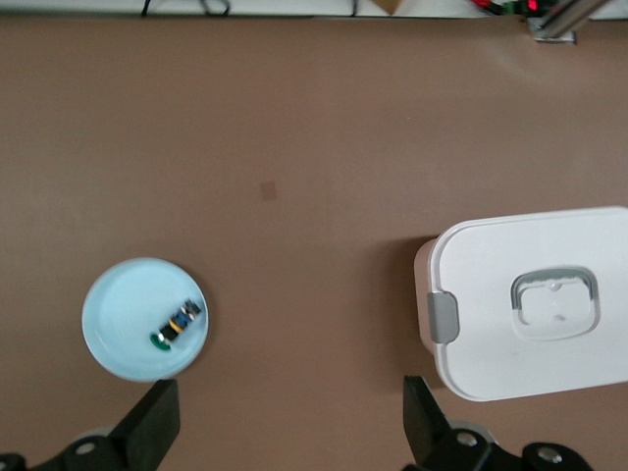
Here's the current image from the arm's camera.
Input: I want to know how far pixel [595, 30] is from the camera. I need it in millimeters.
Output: About 669 millimeters from the camera.
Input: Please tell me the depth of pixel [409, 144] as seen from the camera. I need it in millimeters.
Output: 635 millimeters.
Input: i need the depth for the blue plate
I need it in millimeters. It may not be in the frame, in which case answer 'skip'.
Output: The blue plate sits about 584 millimeters away.
